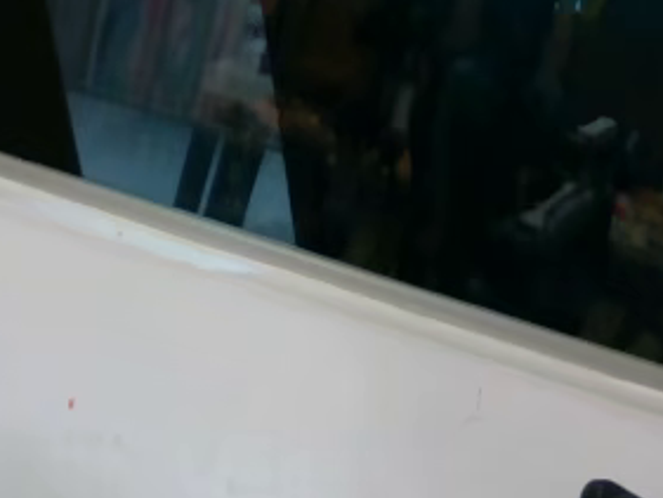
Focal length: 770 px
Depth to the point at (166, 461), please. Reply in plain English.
Approximately 74.0 cm.

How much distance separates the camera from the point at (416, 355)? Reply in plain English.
Somewhere near 68.4 cm.

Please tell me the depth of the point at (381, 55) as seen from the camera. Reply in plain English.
Its depth is about 64.3 cm.

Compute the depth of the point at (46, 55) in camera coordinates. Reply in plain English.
It's 65.5 cm away.

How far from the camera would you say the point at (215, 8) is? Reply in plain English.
That's 63.6 cm.

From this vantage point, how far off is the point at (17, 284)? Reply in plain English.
The depth is 68.6 cm.

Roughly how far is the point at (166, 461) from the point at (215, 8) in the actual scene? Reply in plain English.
They're about 42.8 cm apart.

